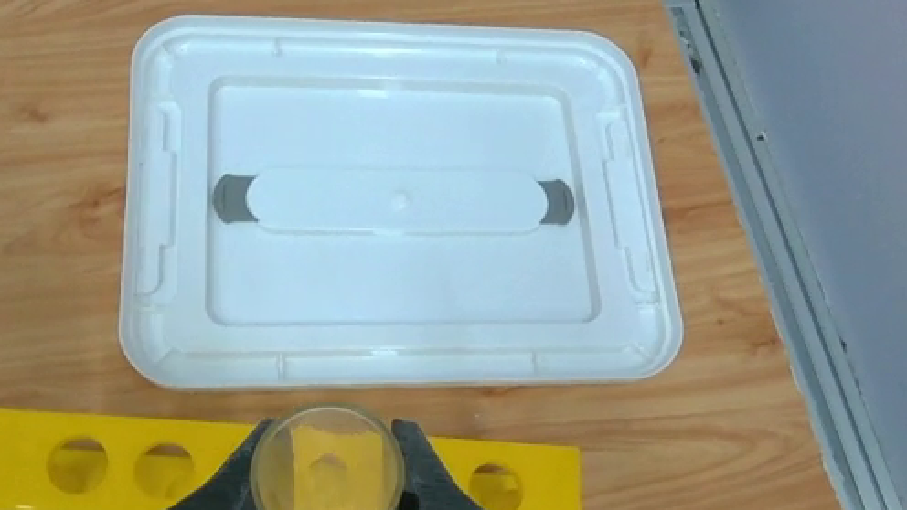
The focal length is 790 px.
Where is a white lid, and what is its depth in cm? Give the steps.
Location: (394, 205)
Endpoints: (127, 201), (657, 201)
Size in pixels = 657 − 127 = 530 px
Real size ≈ 29.7 cm
Distance from the camera = focal length × real size ÷ size in pixels = 790 × 29.7 ÷ 530 = 44.3 cm
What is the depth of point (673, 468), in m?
0.415
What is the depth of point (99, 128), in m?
0.435
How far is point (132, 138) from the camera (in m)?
0.428
